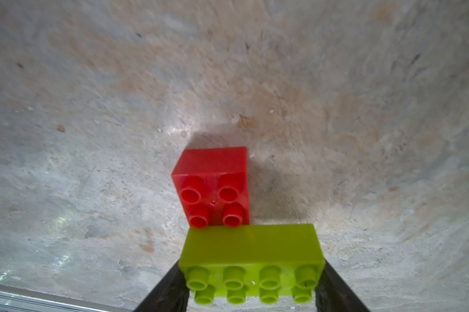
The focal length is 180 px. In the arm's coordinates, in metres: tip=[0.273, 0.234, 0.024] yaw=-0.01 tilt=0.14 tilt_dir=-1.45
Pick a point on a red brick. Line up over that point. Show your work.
Red brick: at (213, 186)
Spot straight below the gripper: (249, 263)
Error right in the image: about -0.014 m
Error up in the image: about 0.046 m
Image right, in the arm's axes = (cos(yaw), sin(yaw)) = (cos(-0.01), sin(-0.01)) = (1.000, -0.010)
Image up, in the arm's axes = (-sin(yaw), cos(yaw)) = (0.010, 1.000)
Move = error right * image right + error up * image up = -0.014 * (1.000, -0.010) + 0.046 * (0.010, 1.000) = (-0.014, 0.046) m
Goal = tip + move = (0.273, 0.234) + (-0.014, 0.046) = (0.259, 0.280) m
Length of the move = sqrt((-0.014)^2 + 0.046^2) = 0.048 m
Lined up to begin with (within 0.02 m)? 0.048 >= 0.02, so no
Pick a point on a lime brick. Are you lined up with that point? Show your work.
Lime brick: at (251, 249)
Spot straight below the gripper: (249, 263)
Error right in the image: about 0.001 m
Error up in the image: about 0.021 m
Image right, in the arm's axes = (cos(yaw), sin(yaw)) = (cos(-0.01), sin(-0.01)) = (1.000, -0.010)
Image up, in the arm's axes = (-sin(yaw), cos(yaw)) = (0.010, 1.000)
Move = error right * image right + error up * image up = 0.001 * (1.000, -0.010) + 0.021 * (0.010, 1.000) = (0.001, 0.021) m
Goal = tip + move = (0.273, 0.234) + (0.001, 0.021) = (0.274, 0.255) m
Length of the move = sqrt(0.001^2 + 0.021^2) = 0.021 m
Lined up (within 0.02 m)? 0.021 >= 0.02, so no
